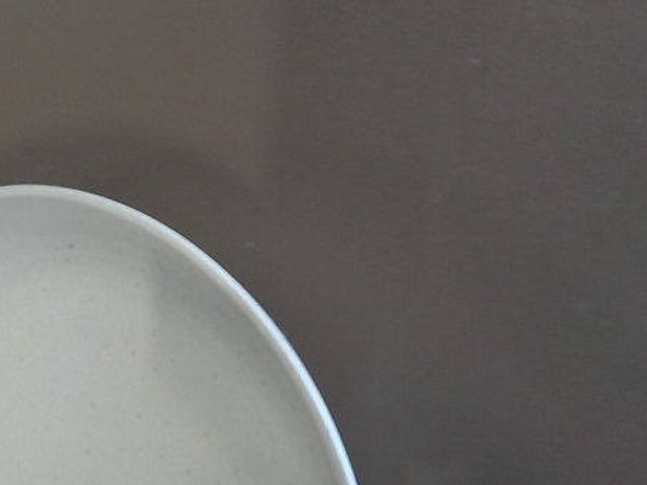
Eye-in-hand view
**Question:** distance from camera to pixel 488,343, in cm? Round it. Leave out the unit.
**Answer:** 18

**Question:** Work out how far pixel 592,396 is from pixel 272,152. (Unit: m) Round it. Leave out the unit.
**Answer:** 0.11

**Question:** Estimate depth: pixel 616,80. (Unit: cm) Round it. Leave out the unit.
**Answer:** 17

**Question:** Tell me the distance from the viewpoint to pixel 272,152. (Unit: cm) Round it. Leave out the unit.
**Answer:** 19

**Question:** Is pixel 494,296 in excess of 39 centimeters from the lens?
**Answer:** nope

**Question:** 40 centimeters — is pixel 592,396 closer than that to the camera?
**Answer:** yep

